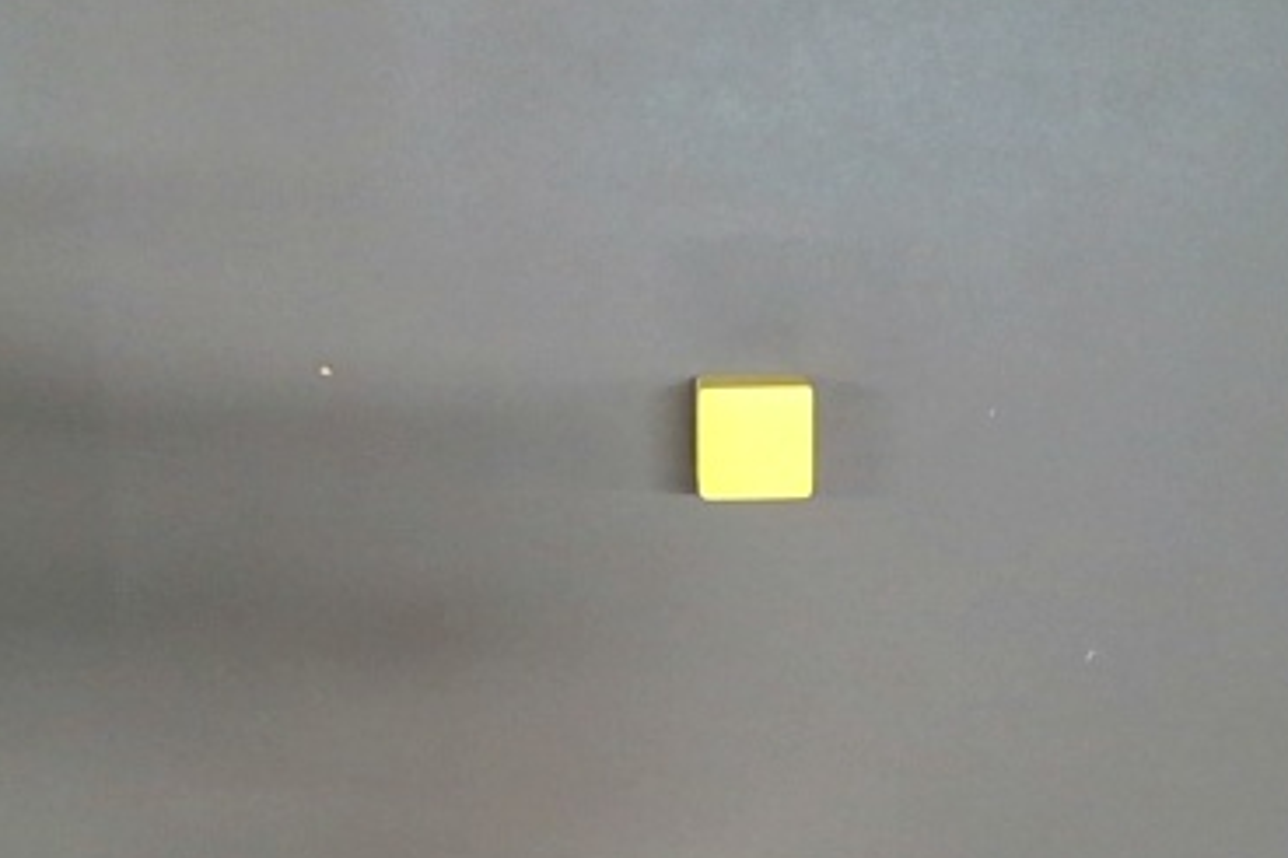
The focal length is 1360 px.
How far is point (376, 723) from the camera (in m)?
0.675
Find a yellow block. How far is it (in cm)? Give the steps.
Position in the image: (754, 418)
Endpoints: (756, 379), (756, 499)
Size in the image = 499 − 379 = 120 px
True size ≈ 5.2 cm
Depth = focal length × true size ÷ size in the image = 1360 × 5.2 ÷ 120 = 58.9 cm
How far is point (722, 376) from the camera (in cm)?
62.7
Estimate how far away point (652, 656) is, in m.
0.659
